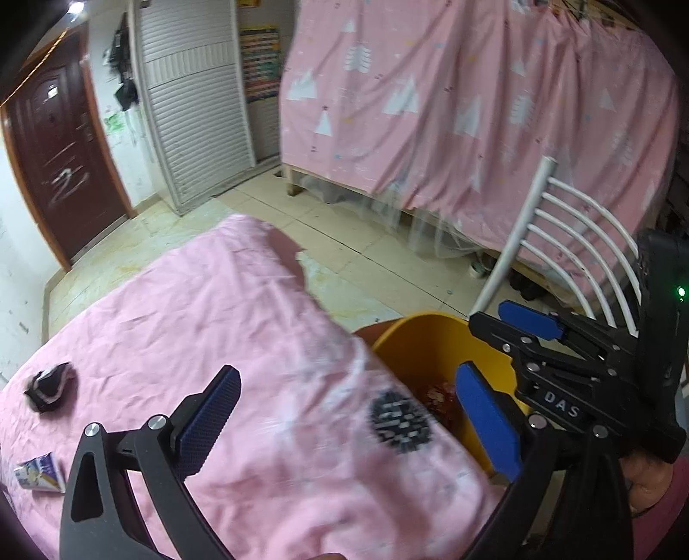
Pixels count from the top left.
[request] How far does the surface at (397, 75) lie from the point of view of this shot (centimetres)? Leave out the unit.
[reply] 88.8
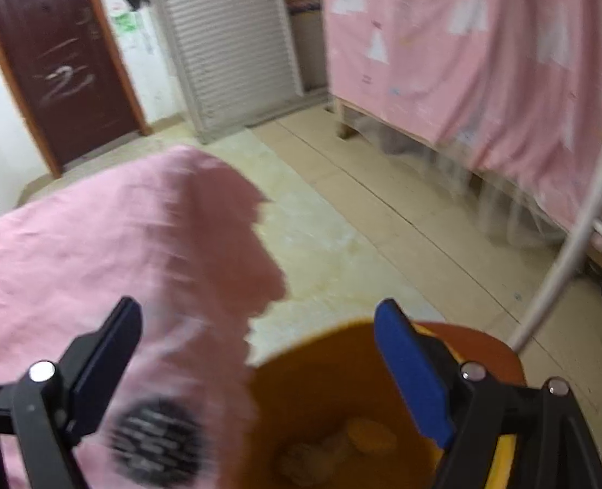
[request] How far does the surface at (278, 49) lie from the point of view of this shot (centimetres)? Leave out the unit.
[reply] 185.5
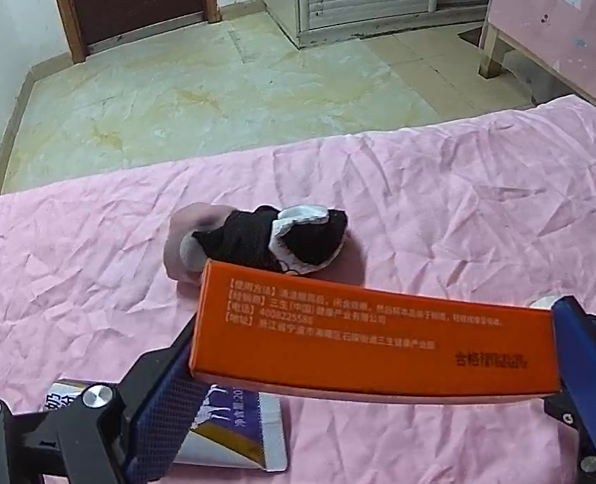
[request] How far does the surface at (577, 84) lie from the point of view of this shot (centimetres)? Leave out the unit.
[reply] 119.9
